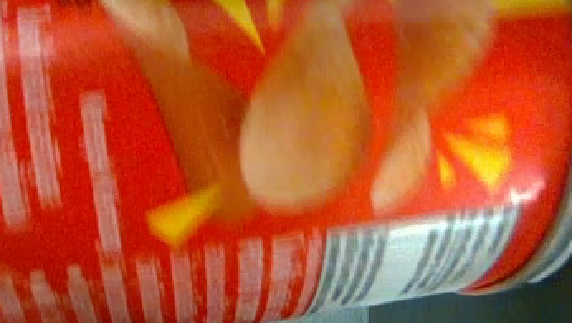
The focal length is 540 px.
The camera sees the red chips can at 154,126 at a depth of 5.8 centimetres.
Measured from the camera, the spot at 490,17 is 6.8 centimetres away.
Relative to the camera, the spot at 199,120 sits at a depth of 6.0 centimetres.
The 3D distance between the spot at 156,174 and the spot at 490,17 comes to 4.4 centimetres.
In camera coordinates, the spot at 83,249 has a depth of 5.9 centimetres.
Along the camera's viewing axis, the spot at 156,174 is 5.9 centimetres out.
